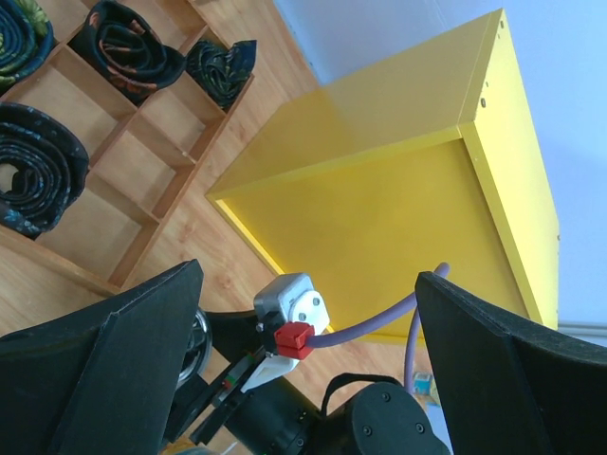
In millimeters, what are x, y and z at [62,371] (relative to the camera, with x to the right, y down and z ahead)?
(-45, 26, 67)

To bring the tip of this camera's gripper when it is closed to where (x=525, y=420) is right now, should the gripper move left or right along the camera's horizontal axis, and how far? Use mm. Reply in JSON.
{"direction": "right", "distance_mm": 44}

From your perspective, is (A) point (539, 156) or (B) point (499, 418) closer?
(B) point (499, 418)

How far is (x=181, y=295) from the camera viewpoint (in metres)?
0.13

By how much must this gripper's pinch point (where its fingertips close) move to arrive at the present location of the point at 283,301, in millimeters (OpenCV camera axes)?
(-16, 26, 83)

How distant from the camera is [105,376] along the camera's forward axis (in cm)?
8.1

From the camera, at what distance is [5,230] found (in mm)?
291

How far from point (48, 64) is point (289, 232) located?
314 mm

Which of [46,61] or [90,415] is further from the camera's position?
[46,61]

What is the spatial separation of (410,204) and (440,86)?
113mm

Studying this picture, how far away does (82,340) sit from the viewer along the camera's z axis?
0.241 feet

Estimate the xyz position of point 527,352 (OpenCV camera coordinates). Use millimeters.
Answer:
(44, 25, 74)

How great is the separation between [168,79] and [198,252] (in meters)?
0.21

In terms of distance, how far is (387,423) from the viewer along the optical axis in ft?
0.71

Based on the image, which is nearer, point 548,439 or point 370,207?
point 548,439

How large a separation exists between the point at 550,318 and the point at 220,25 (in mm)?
596

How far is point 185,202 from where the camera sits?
0.47m

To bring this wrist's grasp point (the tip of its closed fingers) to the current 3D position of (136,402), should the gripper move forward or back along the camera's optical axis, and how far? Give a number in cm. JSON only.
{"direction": "back", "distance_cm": 5.3}

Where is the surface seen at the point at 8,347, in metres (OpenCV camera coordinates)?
(-0.052, 0.020, 0.063)

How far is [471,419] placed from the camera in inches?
3.84

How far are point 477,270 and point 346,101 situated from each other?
0.25 metres

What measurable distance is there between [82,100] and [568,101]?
27.62 inches

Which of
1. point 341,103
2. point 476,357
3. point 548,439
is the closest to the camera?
point 548,439

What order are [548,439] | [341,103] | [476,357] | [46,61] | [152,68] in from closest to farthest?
[548,439] → [476,357] → [46,61] → [152,68] → [341,103]

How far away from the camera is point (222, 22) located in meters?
0.55

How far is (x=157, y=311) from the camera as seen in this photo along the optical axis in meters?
0.11

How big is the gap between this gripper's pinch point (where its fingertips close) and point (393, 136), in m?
0.22
